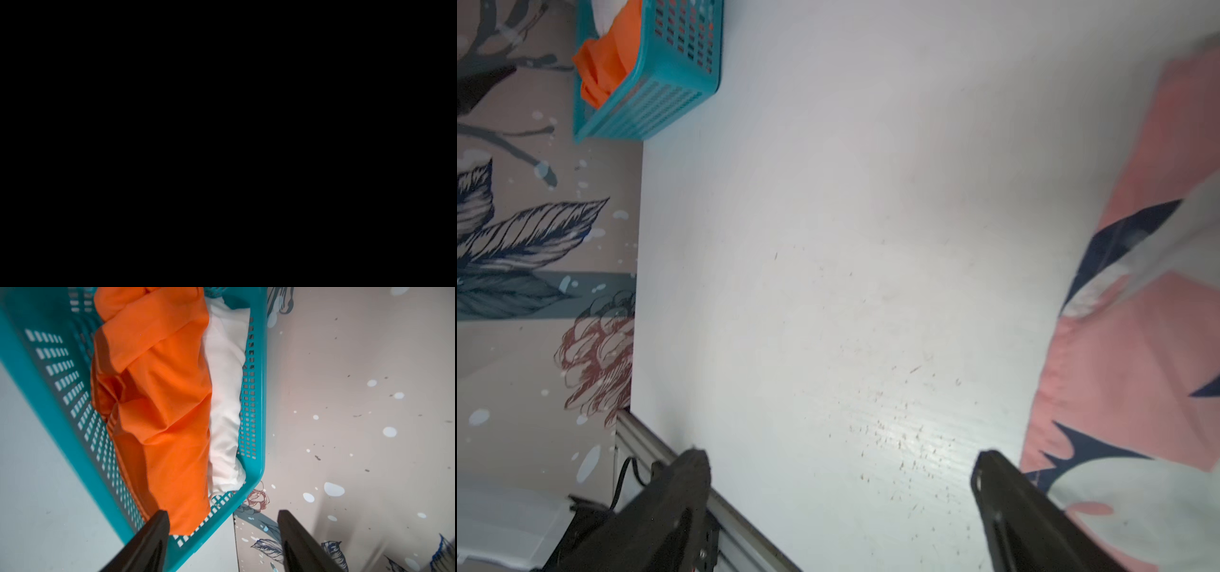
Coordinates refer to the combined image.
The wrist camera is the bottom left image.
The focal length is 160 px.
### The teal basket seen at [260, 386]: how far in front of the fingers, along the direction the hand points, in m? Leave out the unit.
0.205

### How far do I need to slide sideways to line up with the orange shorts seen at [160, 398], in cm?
left: 7.0

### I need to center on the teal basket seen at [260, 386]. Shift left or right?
right

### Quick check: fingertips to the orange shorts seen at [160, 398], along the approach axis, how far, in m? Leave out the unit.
0.102

